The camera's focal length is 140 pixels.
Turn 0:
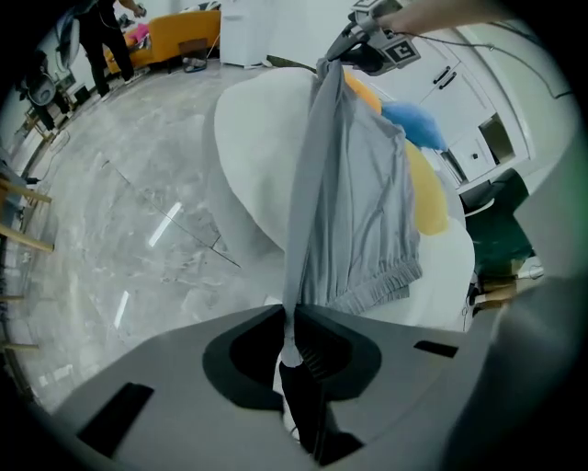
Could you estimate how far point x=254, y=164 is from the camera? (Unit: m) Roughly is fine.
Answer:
0.17 m
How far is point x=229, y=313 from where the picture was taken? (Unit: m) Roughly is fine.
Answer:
0.30 m
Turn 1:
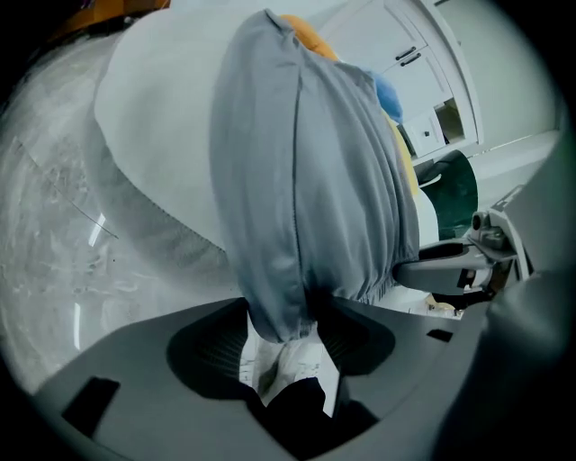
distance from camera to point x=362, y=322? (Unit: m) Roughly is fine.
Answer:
0.05 m
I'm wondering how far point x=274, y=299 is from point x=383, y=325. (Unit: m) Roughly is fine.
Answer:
0.06 m
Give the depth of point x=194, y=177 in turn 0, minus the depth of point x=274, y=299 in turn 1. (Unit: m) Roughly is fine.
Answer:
0.27 m
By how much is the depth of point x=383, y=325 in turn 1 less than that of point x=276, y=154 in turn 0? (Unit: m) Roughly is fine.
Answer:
0.13 m
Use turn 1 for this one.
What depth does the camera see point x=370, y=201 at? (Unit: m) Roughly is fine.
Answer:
0.10 m
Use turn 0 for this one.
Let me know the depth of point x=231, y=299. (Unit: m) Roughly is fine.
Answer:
0.31 m
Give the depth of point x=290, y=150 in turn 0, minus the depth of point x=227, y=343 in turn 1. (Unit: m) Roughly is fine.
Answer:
0.11 m
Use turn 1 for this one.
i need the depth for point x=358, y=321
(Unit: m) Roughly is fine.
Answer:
0.05 m
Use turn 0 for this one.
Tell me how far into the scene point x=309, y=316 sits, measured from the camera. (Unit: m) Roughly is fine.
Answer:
0.08 m
